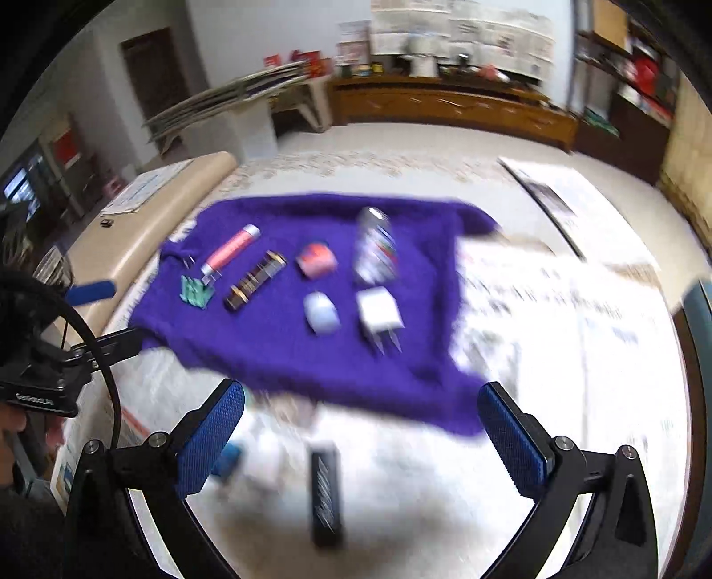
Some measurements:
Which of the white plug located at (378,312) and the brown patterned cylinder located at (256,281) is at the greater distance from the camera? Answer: The brown patterned cylinder.
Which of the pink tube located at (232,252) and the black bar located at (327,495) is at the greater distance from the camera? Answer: The pink tube.
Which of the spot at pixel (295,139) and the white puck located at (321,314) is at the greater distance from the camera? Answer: The spot at pixel (295,139).
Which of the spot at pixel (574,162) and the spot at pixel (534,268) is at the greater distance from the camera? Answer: The spot at pixel (574,162).
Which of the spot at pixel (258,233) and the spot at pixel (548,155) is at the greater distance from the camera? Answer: The spot at pixel (548,155).
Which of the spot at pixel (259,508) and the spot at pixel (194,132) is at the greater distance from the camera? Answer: The spot at pixel (194,132).
